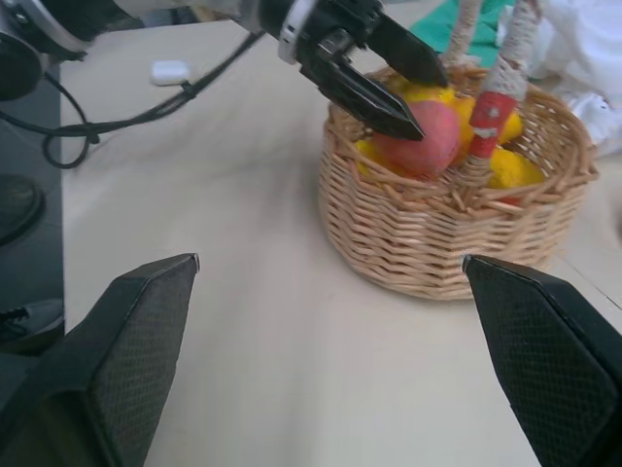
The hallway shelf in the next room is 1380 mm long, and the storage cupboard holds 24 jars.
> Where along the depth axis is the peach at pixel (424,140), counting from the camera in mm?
approx. 256 mm
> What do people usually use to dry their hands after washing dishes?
A towel
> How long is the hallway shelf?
1380 mm
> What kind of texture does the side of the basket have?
A woven wicker texture
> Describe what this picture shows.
A robot gripper at the upper left is reaching into a wicker basket of red and yellow fruit-like items on a pale table, with two dark gripper fingers in the foreground.
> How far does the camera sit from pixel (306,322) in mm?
approx. 275 mm
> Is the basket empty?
No, there are red and yellow items in the basket.
